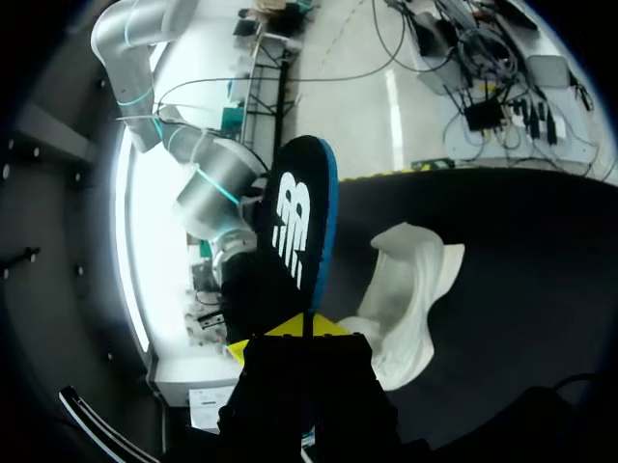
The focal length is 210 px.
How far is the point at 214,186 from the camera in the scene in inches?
11.66

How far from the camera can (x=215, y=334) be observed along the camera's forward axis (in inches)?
116.98

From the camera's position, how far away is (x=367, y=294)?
0.827ft

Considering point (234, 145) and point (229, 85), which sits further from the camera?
point (229, 85)

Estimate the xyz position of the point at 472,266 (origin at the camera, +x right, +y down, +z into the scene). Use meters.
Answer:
(0.207, 0.038, 0.197)

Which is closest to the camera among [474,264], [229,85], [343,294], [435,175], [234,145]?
[474,264]

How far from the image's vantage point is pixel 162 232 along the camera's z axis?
2481mm

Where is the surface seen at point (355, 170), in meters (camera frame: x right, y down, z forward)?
(0.367, -0.530, 1.540)

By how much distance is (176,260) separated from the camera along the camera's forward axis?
2615 millimetres

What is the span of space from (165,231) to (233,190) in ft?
9.773

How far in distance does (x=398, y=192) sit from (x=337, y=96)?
1874mm

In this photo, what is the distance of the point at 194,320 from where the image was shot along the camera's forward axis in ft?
9.235

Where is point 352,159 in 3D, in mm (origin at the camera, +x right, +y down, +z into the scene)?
(351, -628, 1554)

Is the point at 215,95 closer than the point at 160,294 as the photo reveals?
Yes

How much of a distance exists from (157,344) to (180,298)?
1.218m

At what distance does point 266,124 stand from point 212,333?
11.841 feet

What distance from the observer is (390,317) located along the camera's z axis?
0.209 meters

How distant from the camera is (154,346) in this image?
253.5 cm

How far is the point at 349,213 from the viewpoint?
1.440 feet

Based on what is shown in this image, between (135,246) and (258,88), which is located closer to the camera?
(135,246)

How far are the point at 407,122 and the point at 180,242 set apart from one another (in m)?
3.102

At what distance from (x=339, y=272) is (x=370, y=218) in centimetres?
16.2

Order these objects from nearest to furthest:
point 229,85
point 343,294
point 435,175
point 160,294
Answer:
point 435,175
point 343,294
point 229,85
point 160,294
